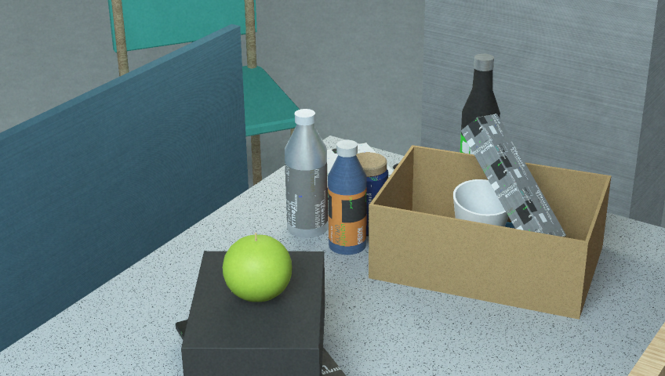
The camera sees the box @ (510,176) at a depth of 1.53 metres.
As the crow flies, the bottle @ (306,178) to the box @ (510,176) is 0.31 metres.
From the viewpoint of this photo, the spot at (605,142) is 2.82 metres away.
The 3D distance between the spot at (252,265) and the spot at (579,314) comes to 0.47 metres.
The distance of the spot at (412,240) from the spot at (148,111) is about 0.58 metres.
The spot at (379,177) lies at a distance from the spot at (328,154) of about 0.28 metres.
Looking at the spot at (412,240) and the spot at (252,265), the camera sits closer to the spot at (252,265).
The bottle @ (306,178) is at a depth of 1.65 metres.
